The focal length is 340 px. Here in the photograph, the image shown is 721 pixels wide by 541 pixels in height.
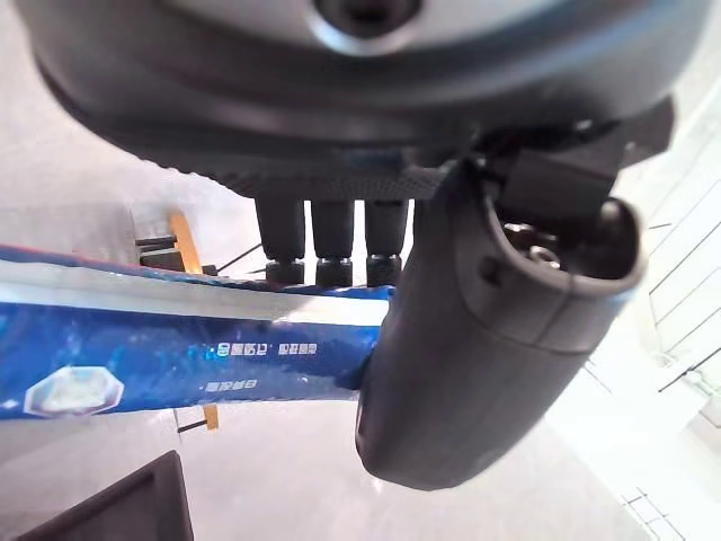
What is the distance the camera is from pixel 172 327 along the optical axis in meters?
0.084

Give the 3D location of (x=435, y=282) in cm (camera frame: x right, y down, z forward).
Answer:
(1.3, 0.0, 6.0)

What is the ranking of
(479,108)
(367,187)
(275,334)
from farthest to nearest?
(275,334) > (367,187) > (479,108)

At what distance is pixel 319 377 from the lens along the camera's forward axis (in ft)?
0.336

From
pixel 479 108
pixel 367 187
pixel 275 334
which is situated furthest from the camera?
pixel 275 334

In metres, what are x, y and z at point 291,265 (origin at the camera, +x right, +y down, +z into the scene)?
(-0.028, -0.007, 0.134)

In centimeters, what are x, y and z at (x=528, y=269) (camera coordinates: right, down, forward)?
(2.4, -0.2, 4.9)

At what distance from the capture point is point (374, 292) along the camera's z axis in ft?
0.401

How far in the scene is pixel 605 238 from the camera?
0.174ft

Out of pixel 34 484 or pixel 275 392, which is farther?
pixel 34 484

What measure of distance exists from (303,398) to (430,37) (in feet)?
0.308

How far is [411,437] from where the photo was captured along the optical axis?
0.076 meters

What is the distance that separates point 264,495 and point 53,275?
0.854 meters

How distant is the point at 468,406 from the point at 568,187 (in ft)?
0.136

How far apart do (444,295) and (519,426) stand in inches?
1.22

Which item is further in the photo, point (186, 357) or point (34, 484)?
point (34, 484)

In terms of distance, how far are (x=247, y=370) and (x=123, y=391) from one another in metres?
0.028

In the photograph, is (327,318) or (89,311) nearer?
(89,311)

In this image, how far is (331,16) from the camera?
39 millimetres

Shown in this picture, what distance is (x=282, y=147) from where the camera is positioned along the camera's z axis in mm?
50

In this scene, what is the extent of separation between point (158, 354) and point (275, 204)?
5.9 centimetres

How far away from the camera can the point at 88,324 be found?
7.5cm

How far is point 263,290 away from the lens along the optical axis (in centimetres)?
10.0
